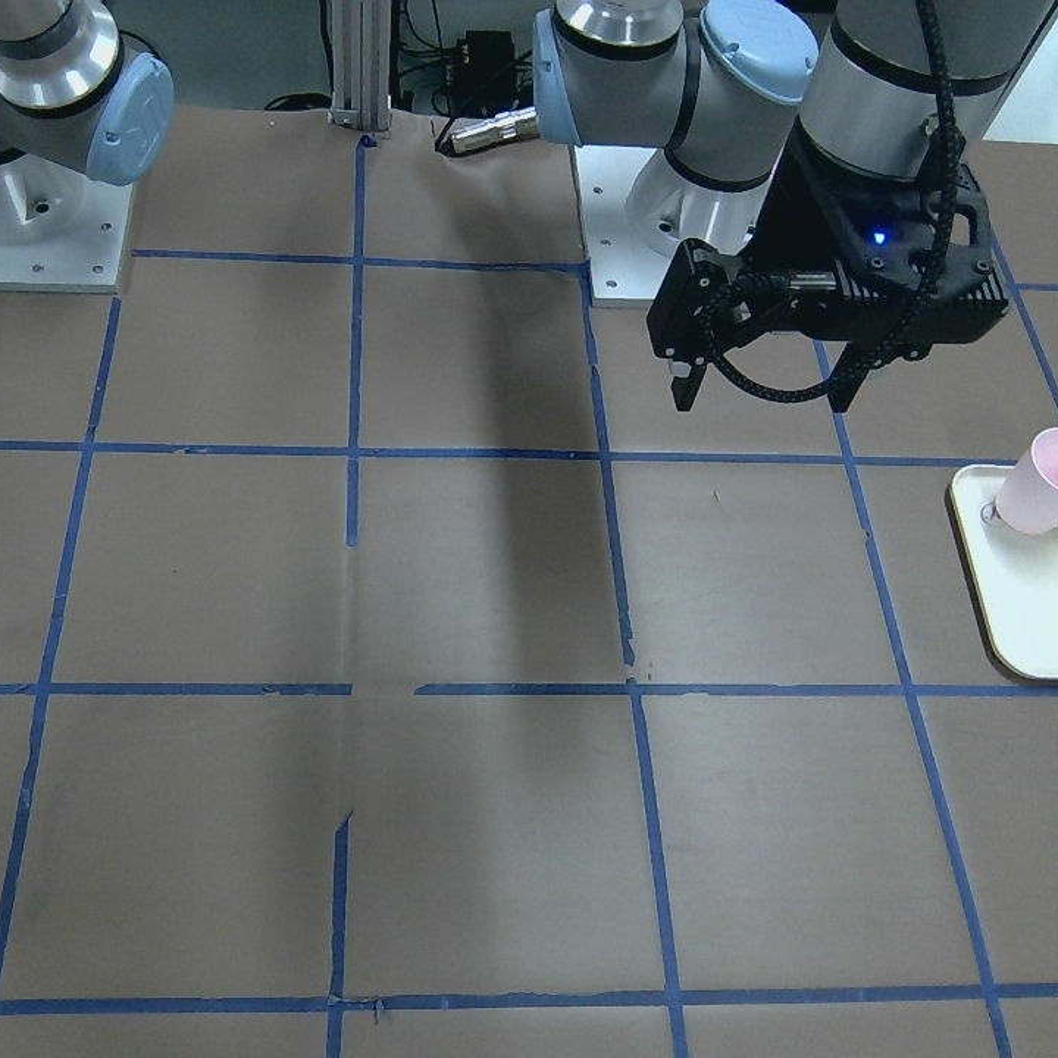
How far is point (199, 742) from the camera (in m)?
0.826
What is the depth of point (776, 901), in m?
0.781
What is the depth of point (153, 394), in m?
0.990
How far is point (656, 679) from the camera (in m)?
0.866
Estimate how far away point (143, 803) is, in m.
0.799
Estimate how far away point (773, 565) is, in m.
0.930
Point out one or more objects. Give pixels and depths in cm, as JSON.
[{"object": "cream plastic tray", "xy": [1042, 597], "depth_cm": 92.2}]
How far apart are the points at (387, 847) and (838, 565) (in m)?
0.481
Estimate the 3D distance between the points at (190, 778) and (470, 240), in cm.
63.8
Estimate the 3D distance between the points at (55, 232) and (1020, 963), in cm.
109.2
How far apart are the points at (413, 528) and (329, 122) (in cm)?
54.0
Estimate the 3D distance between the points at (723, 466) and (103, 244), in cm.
67.3
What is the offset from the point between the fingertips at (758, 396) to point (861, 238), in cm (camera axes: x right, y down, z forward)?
-1.2, -4.2, -17.1
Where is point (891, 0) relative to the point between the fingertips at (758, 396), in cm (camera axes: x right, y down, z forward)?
-1.5, -12.3, -20.4
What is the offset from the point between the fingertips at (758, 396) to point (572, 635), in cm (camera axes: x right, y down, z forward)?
-6.9, 16.7, 28.8
